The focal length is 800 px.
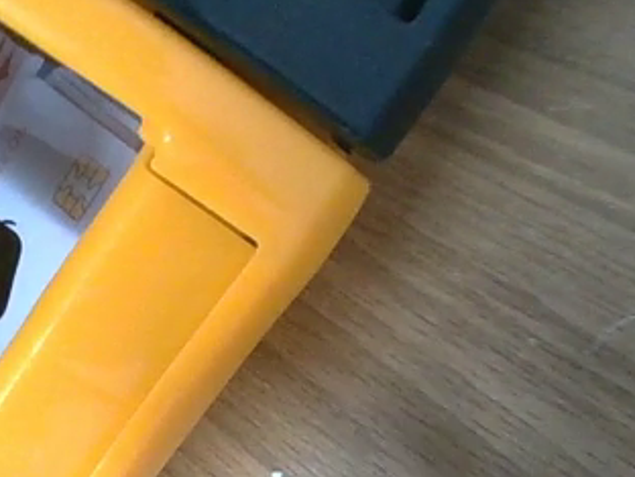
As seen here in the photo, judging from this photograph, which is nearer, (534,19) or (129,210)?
(129,210)

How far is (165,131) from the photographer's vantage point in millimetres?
96

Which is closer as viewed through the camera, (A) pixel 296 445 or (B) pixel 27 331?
(B) pixel 27 331

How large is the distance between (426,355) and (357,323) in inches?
0.50

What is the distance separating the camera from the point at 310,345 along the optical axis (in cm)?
13.6

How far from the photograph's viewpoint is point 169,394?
107 millimetres

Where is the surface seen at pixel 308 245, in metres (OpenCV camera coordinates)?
(-0.002, 0.001, 0.107)

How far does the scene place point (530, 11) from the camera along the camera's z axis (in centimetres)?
13.3

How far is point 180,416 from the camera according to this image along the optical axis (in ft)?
0.36

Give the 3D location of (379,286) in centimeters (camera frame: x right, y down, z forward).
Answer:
(1.0, 0.8, 13.3)

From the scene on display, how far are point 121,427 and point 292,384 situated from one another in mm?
37

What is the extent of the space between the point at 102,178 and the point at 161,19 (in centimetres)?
5.8

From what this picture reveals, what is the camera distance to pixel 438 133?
0.442 ft

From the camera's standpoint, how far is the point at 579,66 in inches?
5.05

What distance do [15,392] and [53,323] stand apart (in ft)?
0.04

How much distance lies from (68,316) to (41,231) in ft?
0.18

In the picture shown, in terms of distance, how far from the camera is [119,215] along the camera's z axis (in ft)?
0.33

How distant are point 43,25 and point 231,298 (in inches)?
1.62

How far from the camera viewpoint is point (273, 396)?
137 mm

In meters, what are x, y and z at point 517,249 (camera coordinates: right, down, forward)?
(0.030, 0.002, 0.126)

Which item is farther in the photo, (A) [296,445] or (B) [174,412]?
(A) [296,445]
